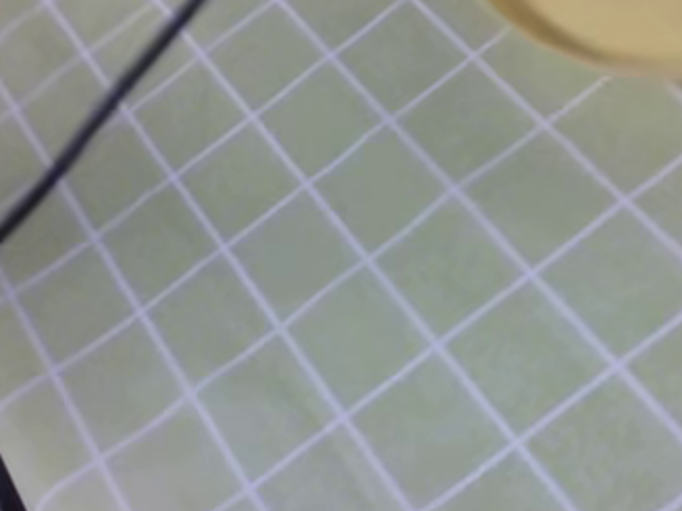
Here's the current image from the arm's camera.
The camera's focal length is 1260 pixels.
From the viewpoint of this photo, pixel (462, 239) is 42 centimetres away.
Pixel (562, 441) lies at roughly 37 centimetres from the camera.
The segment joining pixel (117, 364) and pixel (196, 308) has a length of 3 centimetres.
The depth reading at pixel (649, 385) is 37 centimetres.
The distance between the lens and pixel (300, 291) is 43 centimetres.
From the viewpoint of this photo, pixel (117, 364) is 44 centimetres away.
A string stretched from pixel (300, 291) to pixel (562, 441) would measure 11 centimetres.
